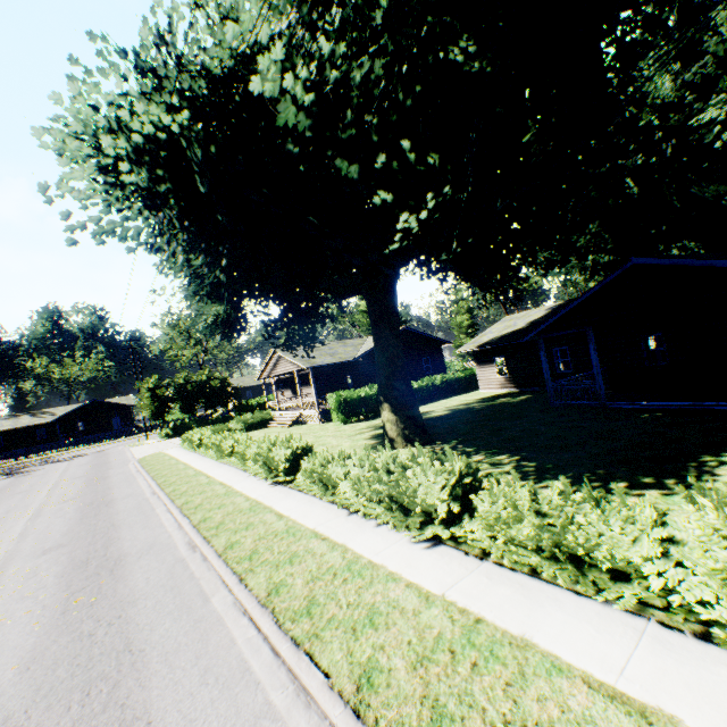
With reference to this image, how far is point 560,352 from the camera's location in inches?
1321

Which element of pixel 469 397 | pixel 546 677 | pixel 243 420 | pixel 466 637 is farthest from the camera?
pixel 243 420

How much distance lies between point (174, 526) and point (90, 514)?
5.90 metres

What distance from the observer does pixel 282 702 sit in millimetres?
4168

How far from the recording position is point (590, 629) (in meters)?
4.25

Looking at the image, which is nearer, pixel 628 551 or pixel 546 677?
pixel 546 677

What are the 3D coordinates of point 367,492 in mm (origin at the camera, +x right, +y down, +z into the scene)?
(95, 3073, 8664)

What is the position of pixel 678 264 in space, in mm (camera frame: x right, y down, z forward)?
(10799, -3405, 12453)

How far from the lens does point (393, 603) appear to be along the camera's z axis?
5.34 m

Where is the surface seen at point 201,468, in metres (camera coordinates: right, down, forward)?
(-8.24, 5.35, 18.50)

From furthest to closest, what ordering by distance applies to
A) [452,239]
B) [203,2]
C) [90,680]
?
[203,2] > [452,239] > [90,680]

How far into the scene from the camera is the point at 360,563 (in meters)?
6.61

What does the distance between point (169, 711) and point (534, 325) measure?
85.7 feet

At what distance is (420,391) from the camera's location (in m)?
29.1

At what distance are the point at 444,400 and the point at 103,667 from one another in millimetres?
25426

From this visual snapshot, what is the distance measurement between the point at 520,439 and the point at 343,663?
10.8m

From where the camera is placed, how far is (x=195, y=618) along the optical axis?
607cm

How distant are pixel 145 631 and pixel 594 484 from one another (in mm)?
9347

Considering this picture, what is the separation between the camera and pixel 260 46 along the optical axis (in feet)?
35.1

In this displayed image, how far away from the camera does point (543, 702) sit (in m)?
3.50

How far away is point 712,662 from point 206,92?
16.0 m

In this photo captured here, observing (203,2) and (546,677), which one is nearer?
(546,677)
